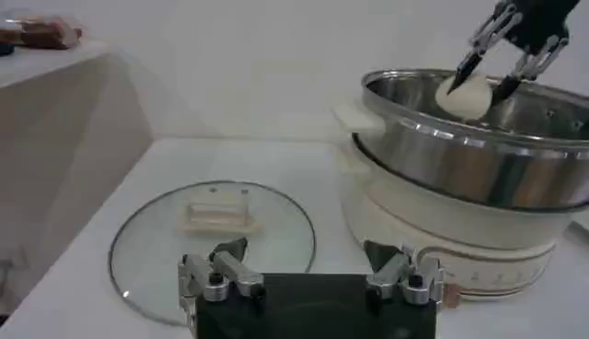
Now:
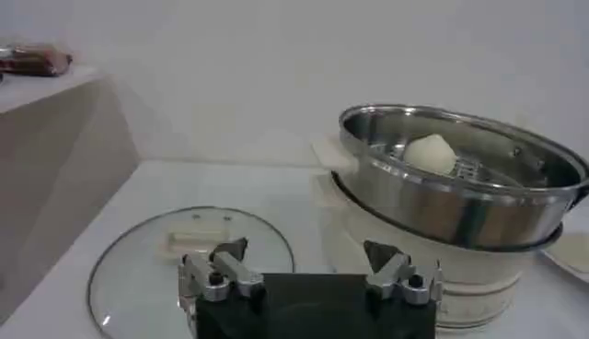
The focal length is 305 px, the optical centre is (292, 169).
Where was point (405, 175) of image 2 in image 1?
[435, 132]
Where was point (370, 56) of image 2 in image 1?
[388, 21]
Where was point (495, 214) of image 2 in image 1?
[534, 169]
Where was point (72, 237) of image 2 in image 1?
[91, 216]
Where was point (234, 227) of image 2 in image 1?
[252, 199]
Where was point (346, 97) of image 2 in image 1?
[363, 66]
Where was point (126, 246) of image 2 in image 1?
[145, 219]
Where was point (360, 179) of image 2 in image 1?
[386, 140]
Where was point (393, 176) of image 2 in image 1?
[422, 134]
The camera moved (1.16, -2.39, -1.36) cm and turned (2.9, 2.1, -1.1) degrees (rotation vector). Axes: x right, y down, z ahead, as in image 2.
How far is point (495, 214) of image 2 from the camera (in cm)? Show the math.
Same point in image 1: (534, 169)
Lens distortion: small
Without the rotation = (534, 169) rotated by (-2.9, -2.1, 1.1) degrees = (516, 189)
Disparity in y = 189 - 214 = -25 px
Pixels from centre = 189 - 169 = 20 px
Depth = (focal length * move down - pixels from centre * move ahead) / disparity = (305 * (-2.39) - 20 * (-1.36)) / (-25) = (-728.95 - (-27.2)) / (-25) = -701.75 / (-25) = 28.1 cm
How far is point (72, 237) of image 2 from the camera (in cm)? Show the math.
Same point in image 1: (91, 216)
Lens distortion: small
Without the rotation = (91, 216) rotated by (-2.9, -2.1, 1.1) degrees = (72, 229)
Disparity in y = 229 - 237 = -8 px, too small to triangulate
Depth by eye ~ 85.4 cm
